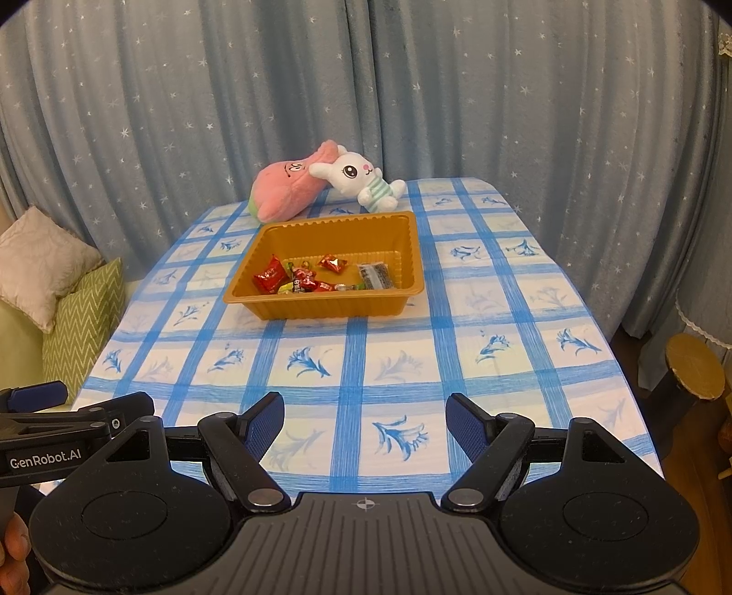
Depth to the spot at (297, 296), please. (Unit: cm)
Around 43.0 cm
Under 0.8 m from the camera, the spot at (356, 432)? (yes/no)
Yes
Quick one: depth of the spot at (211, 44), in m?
Around 0.624 m
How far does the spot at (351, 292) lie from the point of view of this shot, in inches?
Around 16.6 in
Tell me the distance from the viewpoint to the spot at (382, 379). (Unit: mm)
Around 394 mm
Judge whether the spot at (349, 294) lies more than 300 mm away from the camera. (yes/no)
Yes
